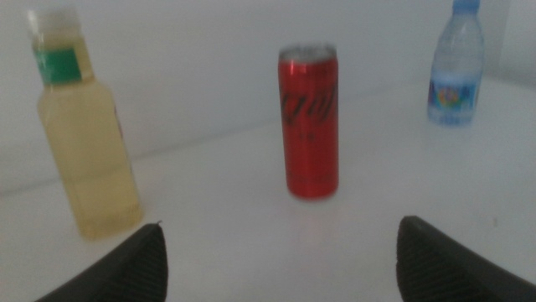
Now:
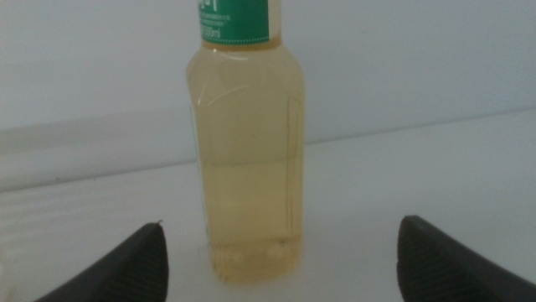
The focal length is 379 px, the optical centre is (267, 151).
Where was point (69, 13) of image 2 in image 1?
out of view
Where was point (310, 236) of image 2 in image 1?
[156, 199]
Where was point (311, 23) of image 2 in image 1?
[143, 55]
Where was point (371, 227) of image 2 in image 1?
[200, 187]
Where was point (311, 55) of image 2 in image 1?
[149, 77]
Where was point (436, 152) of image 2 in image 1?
[258, 135]
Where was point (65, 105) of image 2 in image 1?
out of view
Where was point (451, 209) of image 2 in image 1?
[256, 168]
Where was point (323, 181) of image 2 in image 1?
[173, 166]
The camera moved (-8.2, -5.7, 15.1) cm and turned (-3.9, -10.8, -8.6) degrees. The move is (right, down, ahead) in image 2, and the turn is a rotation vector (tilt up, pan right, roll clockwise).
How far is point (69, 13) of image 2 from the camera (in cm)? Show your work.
Match in image 1: out of view, so can't triangulate
Depth ~ 28.9 cm
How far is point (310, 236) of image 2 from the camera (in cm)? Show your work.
Match in image 1: (156, 199)
Lens distortion: small
Corrected for the turn = (156, 199) rotated by (3.9, 10.8, 8.6) degrees = (227, 161)
Parallax in x = 227 - 310 = -83 px
Pixels from centre = 227 - 267 = -40 px
Depth = (focal length * move right - pixels from centre * move ahead) / parallax = (379 * (-8.2) - (-40) * 15.1) / (-83) = (-3107.8 - (-604)) / (-83) = -2503.8 / (-83) = 30.2 cm
